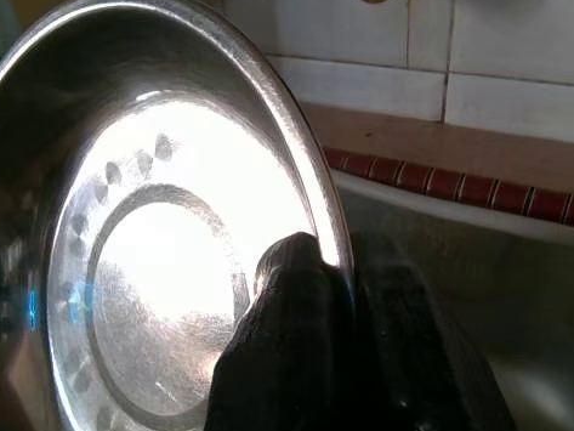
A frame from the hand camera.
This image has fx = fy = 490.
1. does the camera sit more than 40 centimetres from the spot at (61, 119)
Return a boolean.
false
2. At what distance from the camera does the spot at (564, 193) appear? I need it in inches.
10.3 inches
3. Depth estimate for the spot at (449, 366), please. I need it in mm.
60 millimetres
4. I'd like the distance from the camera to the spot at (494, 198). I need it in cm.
27.4 centimetres
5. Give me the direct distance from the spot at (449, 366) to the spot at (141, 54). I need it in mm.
112 millimetres
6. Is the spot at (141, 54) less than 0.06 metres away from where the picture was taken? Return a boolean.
false
